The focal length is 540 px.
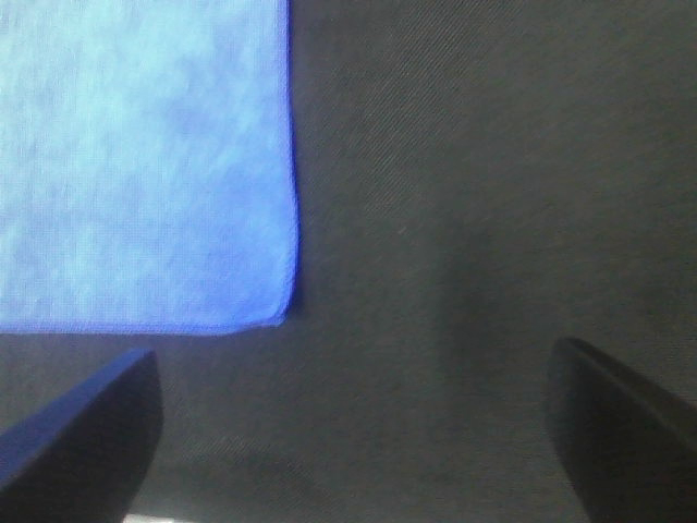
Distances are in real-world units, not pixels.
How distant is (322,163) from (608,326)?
0.15 m

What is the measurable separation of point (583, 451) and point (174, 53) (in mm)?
296

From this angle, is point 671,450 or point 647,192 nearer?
point 671,450

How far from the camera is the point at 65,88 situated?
336mm

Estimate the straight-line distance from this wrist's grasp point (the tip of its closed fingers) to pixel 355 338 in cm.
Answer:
15.2

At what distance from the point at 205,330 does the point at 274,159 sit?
0.328ft

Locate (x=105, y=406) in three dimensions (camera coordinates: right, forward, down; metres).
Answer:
(-0.042, 0.094, 0.028)

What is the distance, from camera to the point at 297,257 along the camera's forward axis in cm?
28.3

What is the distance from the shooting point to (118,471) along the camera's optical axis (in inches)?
3.91

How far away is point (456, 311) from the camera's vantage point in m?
0.26

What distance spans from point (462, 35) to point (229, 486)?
257 mm

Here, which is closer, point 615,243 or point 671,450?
point 671,450

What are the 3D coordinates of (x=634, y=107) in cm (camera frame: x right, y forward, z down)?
(12.6, 24.2, -6.0)

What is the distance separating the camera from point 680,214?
234 millimetres

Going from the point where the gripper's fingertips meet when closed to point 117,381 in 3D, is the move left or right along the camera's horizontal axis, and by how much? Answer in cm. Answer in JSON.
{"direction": "left", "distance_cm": 4.2}

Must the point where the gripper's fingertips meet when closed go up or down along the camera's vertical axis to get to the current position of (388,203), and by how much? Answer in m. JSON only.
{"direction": "up", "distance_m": 0.051}

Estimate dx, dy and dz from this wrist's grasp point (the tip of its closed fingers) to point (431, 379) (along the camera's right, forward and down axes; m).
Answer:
(0.039, 0.138, 0.034)

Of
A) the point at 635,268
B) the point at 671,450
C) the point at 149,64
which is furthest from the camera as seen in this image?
the point at 149,64

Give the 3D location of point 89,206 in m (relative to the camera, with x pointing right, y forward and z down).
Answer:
(-0.153, 0.324, -0.021)

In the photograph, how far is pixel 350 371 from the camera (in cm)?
27.1

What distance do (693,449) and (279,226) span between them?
23.2 cm

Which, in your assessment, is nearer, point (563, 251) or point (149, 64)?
point (563, 251)

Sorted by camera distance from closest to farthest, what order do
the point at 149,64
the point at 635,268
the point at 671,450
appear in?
the point at 671,450 < the point at 635,268 < the point at 149,64

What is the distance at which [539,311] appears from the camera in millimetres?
247

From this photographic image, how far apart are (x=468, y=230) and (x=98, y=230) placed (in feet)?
0.70

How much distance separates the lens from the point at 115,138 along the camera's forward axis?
323 mm

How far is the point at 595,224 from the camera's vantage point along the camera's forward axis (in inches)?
9.57
